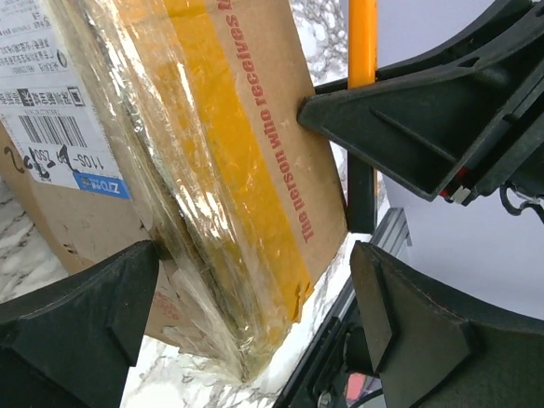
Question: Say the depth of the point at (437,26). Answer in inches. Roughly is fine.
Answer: 20

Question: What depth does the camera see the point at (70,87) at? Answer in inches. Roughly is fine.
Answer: 5

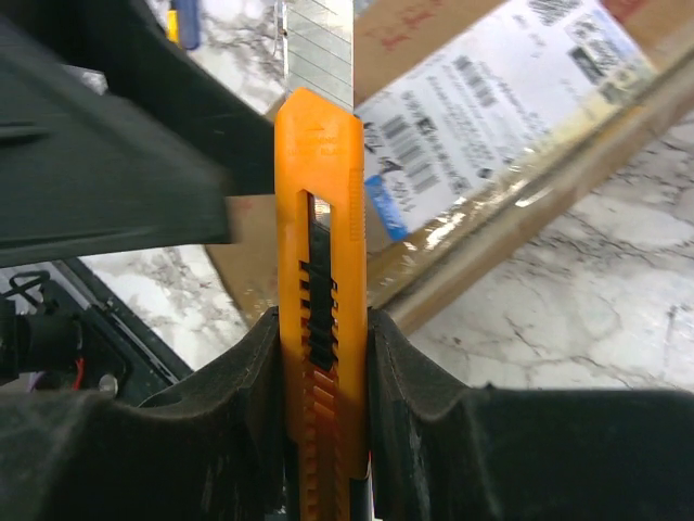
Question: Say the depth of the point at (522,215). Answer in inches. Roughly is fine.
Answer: 8

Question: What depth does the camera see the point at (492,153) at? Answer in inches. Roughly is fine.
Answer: 8

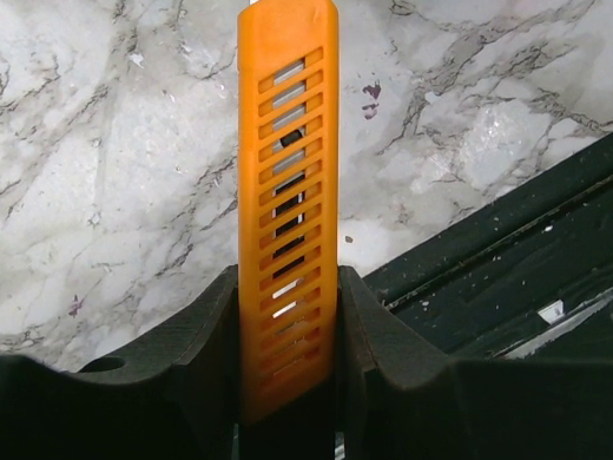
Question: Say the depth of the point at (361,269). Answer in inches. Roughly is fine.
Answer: 11

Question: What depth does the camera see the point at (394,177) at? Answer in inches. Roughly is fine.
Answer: 11

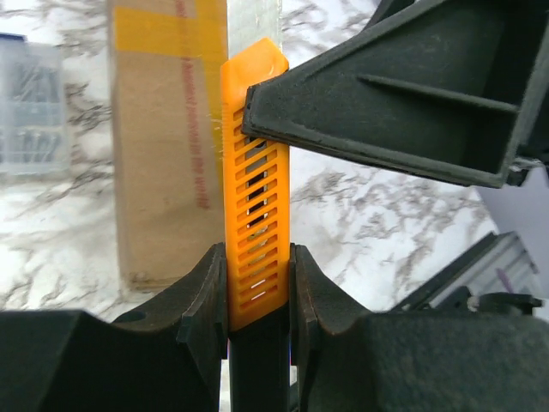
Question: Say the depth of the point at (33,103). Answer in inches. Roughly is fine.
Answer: 13

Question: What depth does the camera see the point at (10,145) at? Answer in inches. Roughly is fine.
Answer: 12

